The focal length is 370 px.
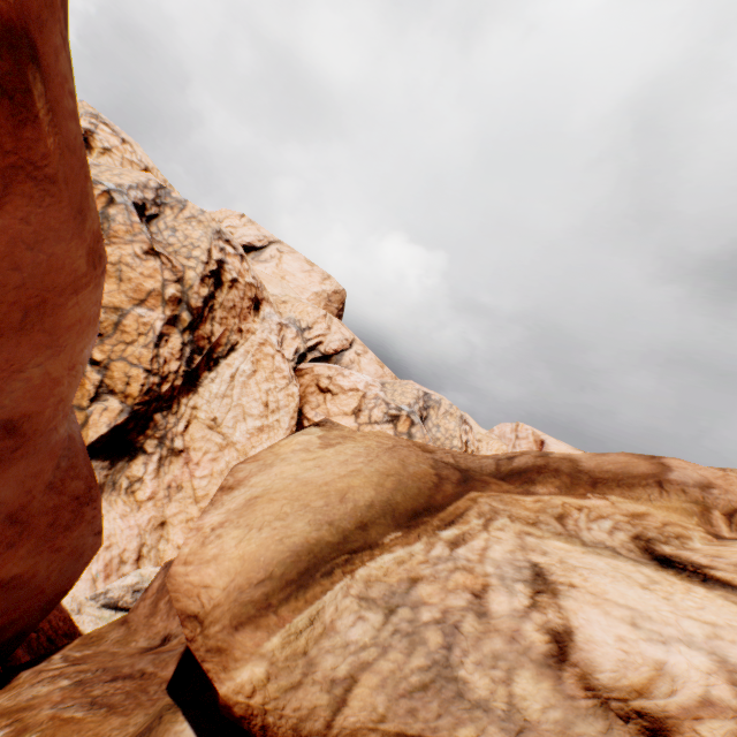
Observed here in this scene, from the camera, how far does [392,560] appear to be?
338cm

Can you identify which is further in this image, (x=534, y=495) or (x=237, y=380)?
(x=237, y=380)

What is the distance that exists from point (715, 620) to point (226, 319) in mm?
28601

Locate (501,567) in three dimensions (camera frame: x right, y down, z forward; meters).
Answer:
(1.23, 1.83, 3.40)

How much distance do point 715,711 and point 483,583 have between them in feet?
4.65

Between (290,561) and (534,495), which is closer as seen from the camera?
(290,561)

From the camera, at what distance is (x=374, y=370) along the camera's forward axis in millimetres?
42062

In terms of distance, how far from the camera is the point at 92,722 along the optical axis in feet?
12.0

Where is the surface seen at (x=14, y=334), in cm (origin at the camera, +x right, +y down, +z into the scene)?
(-358, -34, 373)

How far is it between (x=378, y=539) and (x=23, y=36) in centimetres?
495

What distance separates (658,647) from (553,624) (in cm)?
58

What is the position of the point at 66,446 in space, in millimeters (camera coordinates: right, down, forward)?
(-4746, 1220, 5785)

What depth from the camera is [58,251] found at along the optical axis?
375 cm

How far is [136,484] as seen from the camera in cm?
2208

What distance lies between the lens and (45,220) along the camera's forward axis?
11.3 ft

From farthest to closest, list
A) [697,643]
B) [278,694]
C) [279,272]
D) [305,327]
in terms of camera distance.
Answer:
[279,272] > [305,327] > [278,694] > [697,643]

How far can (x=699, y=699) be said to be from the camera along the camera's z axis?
6.72 feet

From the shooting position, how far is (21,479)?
185 inches

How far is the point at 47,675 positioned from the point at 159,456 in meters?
20.6

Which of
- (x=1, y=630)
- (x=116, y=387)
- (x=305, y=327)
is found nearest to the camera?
(x=1, y=630)

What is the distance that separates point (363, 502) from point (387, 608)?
4.12 feet

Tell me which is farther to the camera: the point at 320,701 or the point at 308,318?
the point at 308,318

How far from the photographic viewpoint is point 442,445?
37.5 metres
